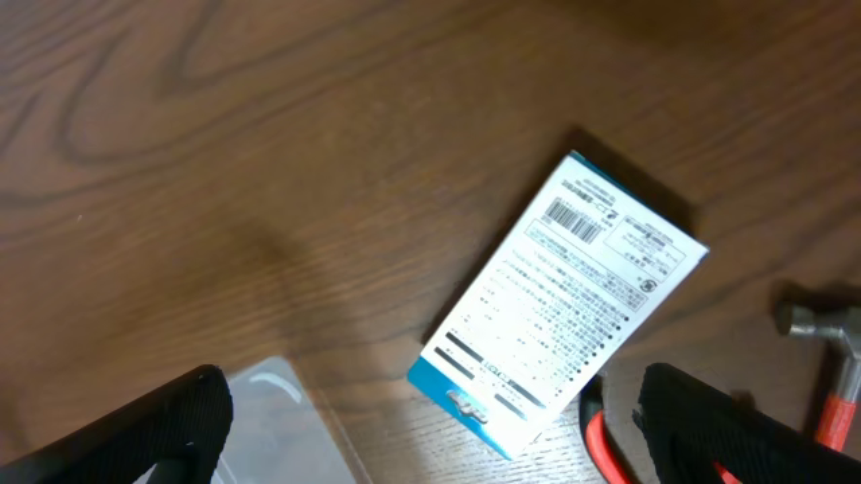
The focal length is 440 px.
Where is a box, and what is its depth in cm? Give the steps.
Location: (593, 260)
Endpoints: (465, 424), (638, 202)
Apparent size = sqrt((638 - 465)**2 + (424 - 202)**2) = 281 px
Real size ~ 14.4 cm
Depth = focal length * real size / apparent size = 440 * 14.4 / 281 = 22.5 cm
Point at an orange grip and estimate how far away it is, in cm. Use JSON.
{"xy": [838, 412], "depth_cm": 20.0}
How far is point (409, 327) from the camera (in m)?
0.262
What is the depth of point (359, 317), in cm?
26.9
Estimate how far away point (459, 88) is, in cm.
22.8
